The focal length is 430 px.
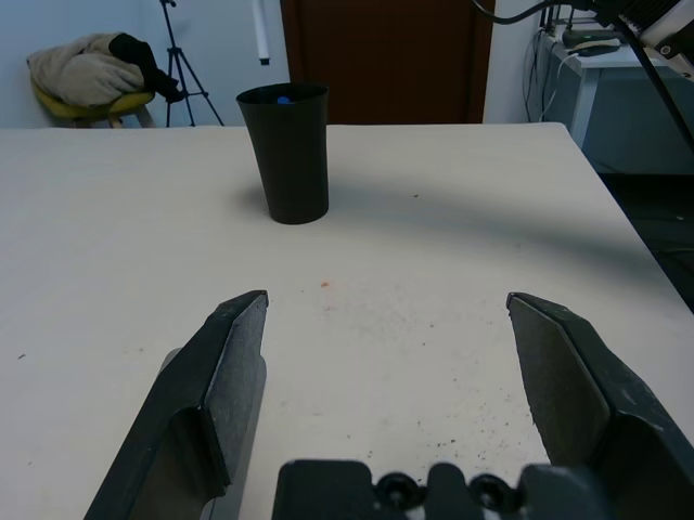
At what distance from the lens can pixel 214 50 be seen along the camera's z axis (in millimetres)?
2083

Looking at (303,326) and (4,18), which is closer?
(303,326)

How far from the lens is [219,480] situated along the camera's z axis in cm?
8.1

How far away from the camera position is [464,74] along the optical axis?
1868 millimetres

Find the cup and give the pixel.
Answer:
(285, 99)

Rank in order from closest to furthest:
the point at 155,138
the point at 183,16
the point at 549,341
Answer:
1. the point at 549,341
2. the point at 155,138
3. the point at 183,16

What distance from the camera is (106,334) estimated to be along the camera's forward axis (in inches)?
11.43

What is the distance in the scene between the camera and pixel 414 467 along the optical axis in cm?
19.6

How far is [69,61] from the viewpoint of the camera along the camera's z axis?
4.389ft

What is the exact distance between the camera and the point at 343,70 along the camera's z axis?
195.3cm

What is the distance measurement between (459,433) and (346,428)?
5.6 cm

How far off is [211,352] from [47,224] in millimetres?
462

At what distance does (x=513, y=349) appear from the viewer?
0.821 ft

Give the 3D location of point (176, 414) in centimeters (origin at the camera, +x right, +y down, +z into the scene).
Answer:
(-2.9, 2.6, 7.2)

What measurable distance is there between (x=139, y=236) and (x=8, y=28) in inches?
58.86

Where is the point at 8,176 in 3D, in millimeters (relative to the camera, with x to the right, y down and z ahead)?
(-467, -118, 580)

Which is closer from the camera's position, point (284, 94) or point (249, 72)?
point (284, 94)

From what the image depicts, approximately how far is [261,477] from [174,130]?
654mm
